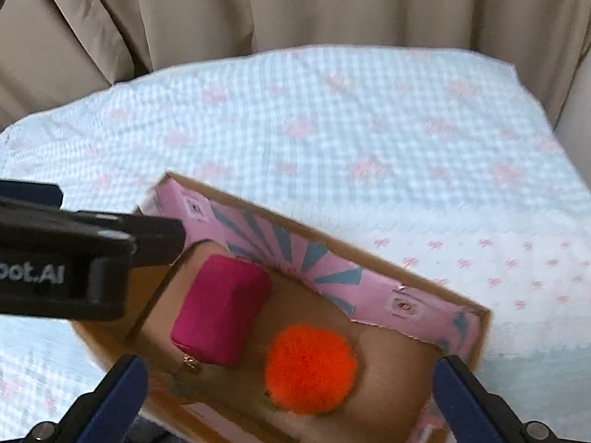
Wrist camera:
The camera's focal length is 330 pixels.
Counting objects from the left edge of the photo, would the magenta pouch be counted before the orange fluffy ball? Yes
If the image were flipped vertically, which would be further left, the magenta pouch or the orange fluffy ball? The magenta pouch
